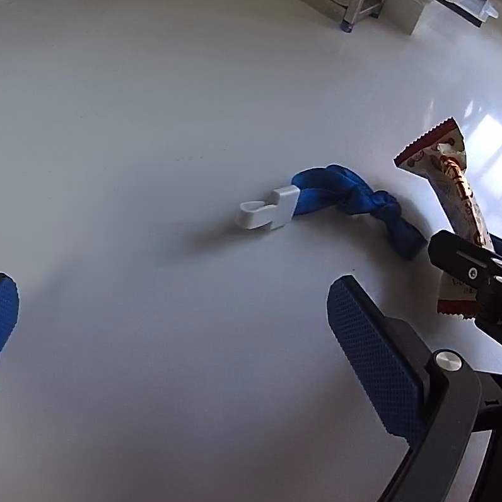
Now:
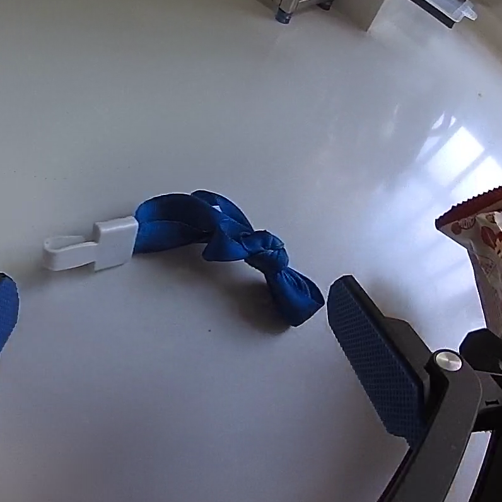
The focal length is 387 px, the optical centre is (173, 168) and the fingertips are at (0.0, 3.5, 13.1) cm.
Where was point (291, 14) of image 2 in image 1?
[353, 24]
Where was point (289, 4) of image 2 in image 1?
[352, 16]
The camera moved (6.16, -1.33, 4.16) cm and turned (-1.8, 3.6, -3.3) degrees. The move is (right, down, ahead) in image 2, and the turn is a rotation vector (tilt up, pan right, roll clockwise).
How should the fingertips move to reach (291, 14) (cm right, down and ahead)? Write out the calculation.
Match in image 1: (353, 24)
Lens distortion: too large to triangulate
Estimated depth ≈ 28.0 cm
Right of the camera ≈ 9.3 cm
Down from the camera ≈ -12.3 cm
Offset = (right, down, depth) − fingertips = (9.3, -12.3, 28.0) − (0.0, 3.5, 13.1) = (9.3, -15.8, 14.9) cm
Between the fingers? no
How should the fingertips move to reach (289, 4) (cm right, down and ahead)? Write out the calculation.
Match in image 1: (352, 16)
Lens distortion: too large to triangulate
Estimated depth ≈ 27.1 cm
Right of the camera ≈ 9.0 cm
Down from the camera ≈ -12.7 cm
Offset = (right, down, depth) − fingertips = (9.0, -12.7, 27.1) − (0.0, 3.5, 13.1) = (9.0, -16.2, 14.0) cm
Between the fingers? no
